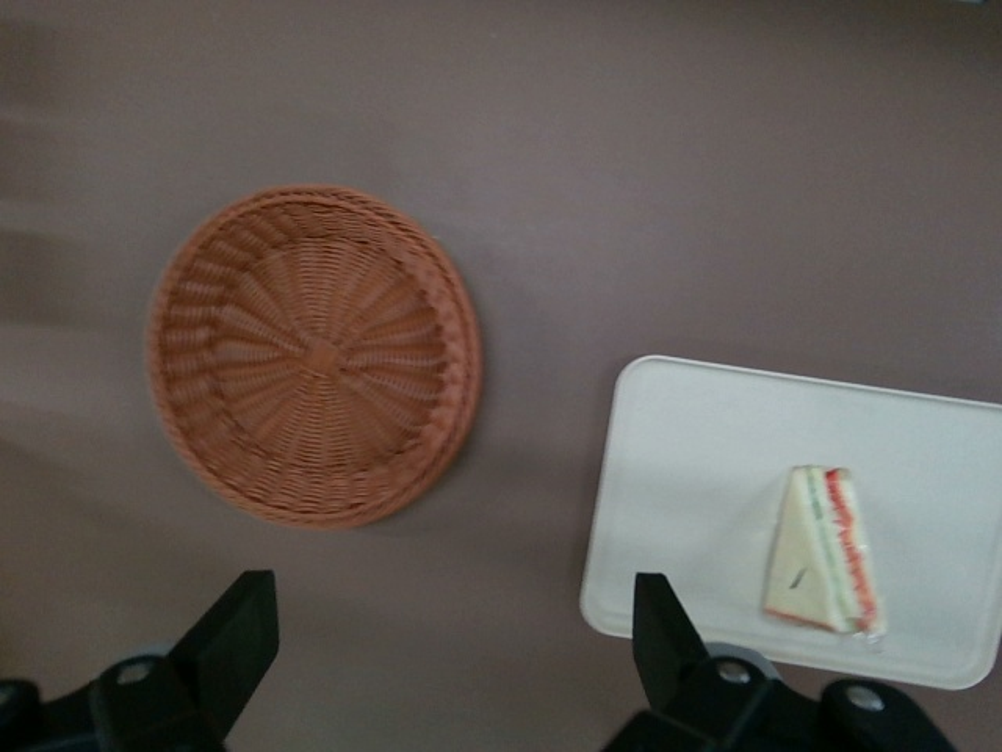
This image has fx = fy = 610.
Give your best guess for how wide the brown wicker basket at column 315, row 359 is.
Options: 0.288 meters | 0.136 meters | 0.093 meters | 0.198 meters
0.288 meters
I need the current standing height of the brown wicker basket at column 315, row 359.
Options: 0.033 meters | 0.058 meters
0.058 meters
